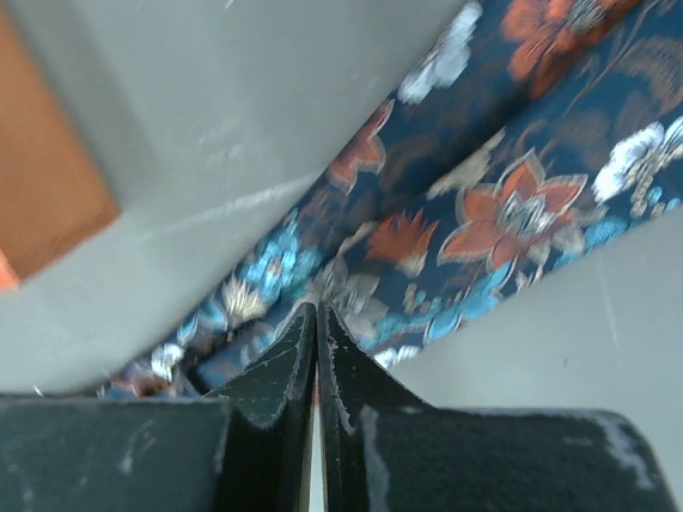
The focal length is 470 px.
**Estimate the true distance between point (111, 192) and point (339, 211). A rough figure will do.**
Approximately 4 inches.

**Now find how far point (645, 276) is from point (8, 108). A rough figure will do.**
Straight line: 8 inches.

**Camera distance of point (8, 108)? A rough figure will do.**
About 6 inches.

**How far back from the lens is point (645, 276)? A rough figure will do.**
Looks like 5 inches.

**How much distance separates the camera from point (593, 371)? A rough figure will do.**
Roughly 6 inches from the viewpoint.

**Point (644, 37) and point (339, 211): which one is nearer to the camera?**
The nearer one is point (644, 37).

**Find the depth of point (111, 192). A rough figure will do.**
Close to 7 inches.

